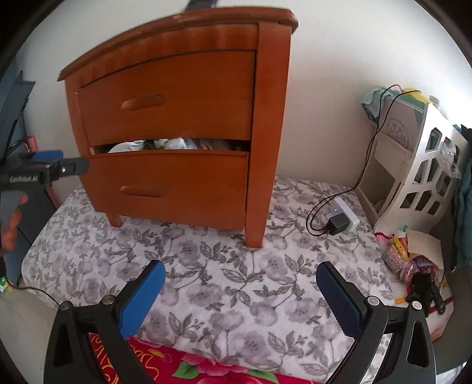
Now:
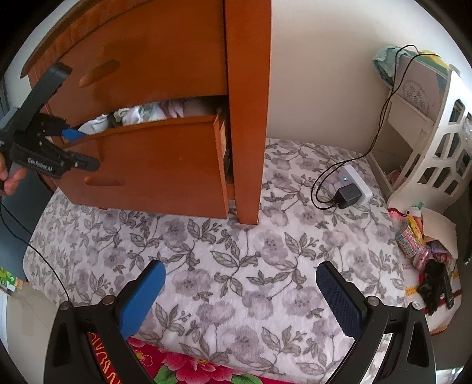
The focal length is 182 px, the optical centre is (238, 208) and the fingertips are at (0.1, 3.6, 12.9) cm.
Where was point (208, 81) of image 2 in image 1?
[235, 127]
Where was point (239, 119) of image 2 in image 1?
[257, 159]
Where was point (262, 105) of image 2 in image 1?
[274, 150]
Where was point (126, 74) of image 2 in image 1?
[170, 110]
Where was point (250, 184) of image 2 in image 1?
[259, 211]
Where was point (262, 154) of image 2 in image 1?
[271, 186]
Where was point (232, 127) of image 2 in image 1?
[251, 165]
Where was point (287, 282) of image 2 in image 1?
[288, 294]
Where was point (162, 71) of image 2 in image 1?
[201, 114]
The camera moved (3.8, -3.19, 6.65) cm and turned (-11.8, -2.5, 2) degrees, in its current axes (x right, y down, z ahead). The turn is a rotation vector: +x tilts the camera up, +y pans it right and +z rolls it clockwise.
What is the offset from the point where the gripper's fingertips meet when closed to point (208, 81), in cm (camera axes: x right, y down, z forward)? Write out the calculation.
In image 1: (235, 127)
Lens distortion: too large to triangulate
Depth by eye ≈ 17.2 cm
Right of the camera ≈ -3.5 cm
Down from the camera ≈ -14.7 cm
Offset = (right, down, depth) − fingertips = (-3.5, -14.7, 17.2) − (0.1, 3.6, 12.9) = (-3.6, -18.3, 4.3) cm
Between the fingers? no
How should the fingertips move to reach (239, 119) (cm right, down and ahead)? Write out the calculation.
In image 1: (257, 159)
Lens distortion: small
Corrected for the turn = (257, 159) rotated by (11.8, 2.5, -2) degrees = (264, 115)
Shift in x = 264 − 239 = 25 px
Pixels from centre = 264 − 238 = 26 px
Depth = (focal length × move right − pixels from centre × move ahead) / shift = (182 × 3.8 − 26 × 6.65) / 25 = (691.6 − 172.9) / 25 = 518.7 / 25 = 20.7 cm
Right of the camera ≈ 0.1 cm
Down from the camera ≈ -11.0 cm
Offset = (right, down, depth) − fingertips = (0.1, -11.0, 20.7) − (0.1, 3.6, 12.9) = (0.0, -14.6, 7.8) cm
Between the fingers? no
